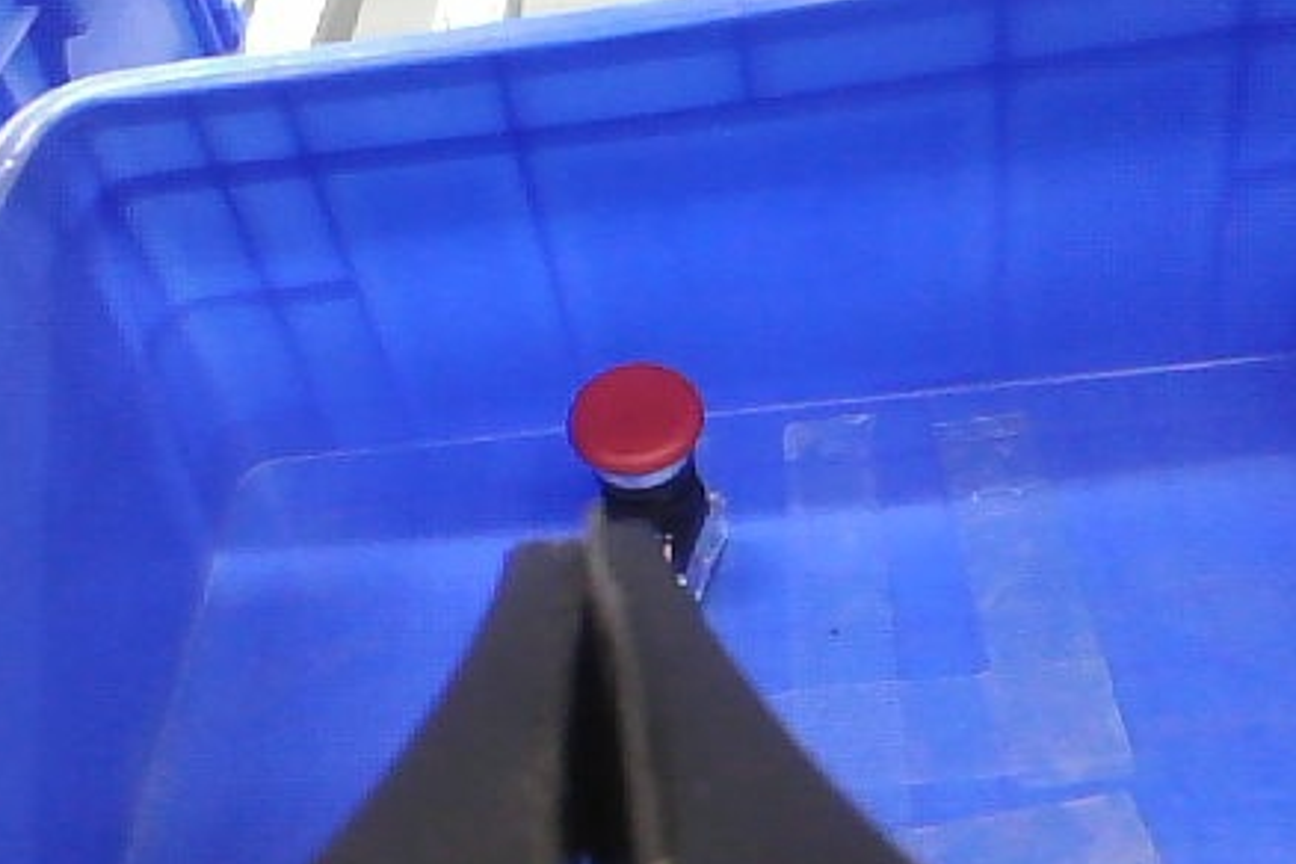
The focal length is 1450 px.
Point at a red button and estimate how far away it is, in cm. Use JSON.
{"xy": [637, 418], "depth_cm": 40.8}
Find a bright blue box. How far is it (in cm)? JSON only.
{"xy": [1072, 264], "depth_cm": 45.0}
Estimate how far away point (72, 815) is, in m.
0.392
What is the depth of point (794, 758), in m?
0.081
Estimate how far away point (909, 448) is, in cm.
47.6
